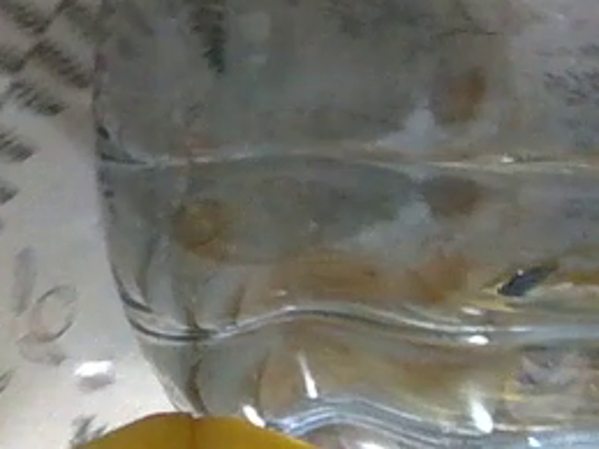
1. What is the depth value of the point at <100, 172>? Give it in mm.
About 103 mm.
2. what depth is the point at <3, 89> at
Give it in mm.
About 89 mm.
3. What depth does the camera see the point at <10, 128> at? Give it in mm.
About 91 mm.
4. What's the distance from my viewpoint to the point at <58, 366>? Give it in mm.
About 105 mm.
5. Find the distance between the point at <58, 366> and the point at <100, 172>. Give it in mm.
About 23 mm.
